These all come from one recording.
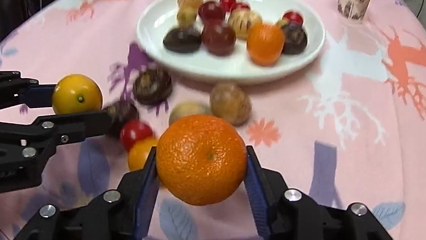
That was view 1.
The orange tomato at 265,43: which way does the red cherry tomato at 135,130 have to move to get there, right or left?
right
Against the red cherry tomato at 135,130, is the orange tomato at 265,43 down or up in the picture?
up
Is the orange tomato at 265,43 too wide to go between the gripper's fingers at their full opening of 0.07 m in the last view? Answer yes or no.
no
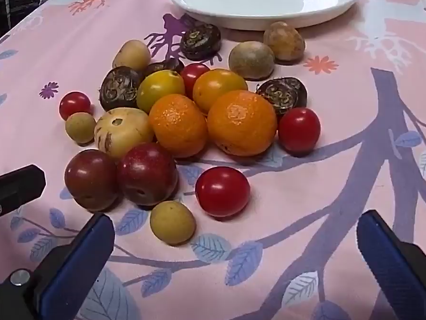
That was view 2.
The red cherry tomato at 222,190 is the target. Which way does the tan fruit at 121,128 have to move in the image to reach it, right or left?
right
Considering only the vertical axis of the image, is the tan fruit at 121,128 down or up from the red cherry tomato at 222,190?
up
